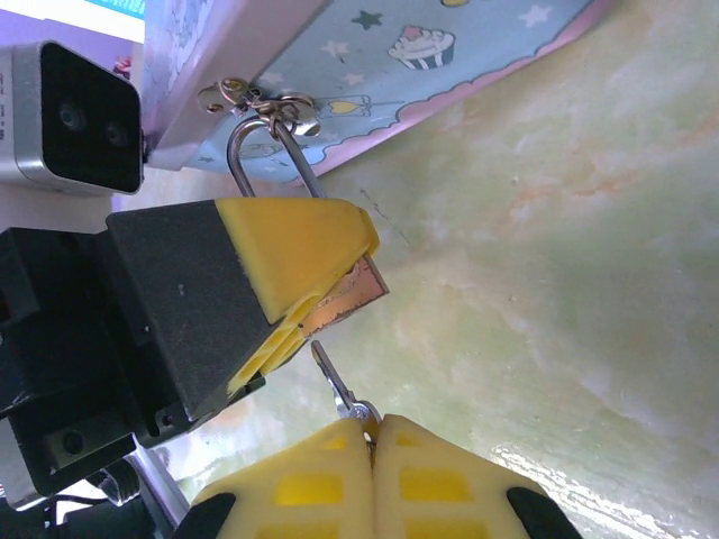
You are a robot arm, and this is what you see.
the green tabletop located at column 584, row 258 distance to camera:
11 cm
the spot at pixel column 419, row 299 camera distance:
16 cm
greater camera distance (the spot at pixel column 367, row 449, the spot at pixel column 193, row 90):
the spot at pixel column 193, row 90
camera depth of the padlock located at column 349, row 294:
13 cm
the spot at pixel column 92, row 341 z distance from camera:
12 cm
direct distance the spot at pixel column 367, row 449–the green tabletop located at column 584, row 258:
8 cm
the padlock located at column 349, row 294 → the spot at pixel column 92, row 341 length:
7 cm
